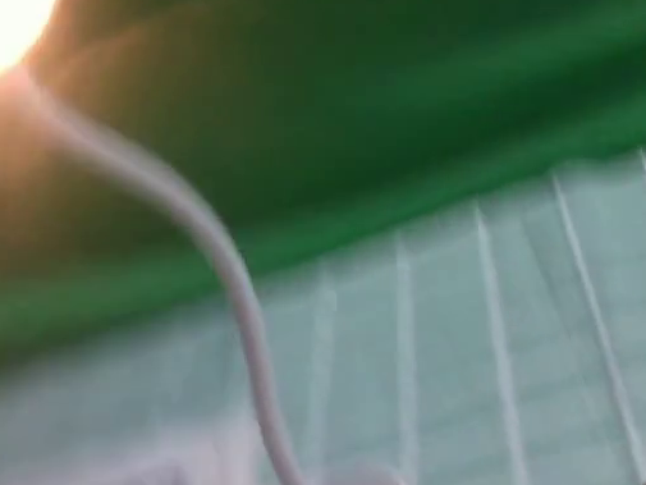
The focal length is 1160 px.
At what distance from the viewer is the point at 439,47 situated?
26.27 inches

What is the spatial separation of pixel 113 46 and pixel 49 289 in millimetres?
168

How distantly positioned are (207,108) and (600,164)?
23.2 centimetres

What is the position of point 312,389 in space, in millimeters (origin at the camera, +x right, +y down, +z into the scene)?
(-5, 78, 611)

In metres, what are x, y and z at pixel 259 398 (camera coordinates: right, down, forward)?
(-0.020, 0.049, 0.363)

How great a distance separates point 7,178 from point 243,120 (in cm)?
15.2

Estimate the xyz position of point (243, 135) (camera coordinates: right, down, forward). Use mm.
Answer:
(-48, -65, 702)

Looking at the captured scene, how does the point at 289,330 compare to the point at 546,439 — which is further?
the point at 289,330

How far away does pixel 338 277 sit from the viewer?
705 millimetres

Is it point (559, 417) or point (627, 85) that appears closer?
point (559, 417)

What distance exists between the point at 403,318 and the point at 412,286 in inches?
1.22

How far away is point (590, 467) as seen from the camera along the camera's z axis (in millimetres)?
467

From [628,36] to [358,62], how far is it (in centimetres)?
15.2

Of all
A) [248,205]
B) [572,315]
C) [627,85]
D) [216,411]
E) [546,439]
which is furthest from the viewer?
[248,205]

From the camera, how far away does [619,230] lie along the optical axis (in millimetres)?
606

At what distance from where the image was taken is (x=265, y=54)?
0.675 m

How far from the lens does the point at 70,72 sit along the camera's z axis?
2.252 ft

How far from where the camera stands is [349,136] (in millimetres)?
698

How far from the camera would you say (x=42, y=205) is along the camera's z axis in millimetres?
722

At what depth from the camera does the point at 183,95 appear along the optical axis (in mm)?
690

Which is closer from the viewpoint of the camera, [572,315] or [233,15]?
[572,315]

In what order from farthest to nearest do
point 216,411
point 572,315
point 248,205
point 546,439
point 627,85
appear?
point 248,205, point 627,85, point 216,411, point 572,315, point 546,439

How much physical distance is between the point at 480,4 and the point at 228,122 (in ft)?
0.535
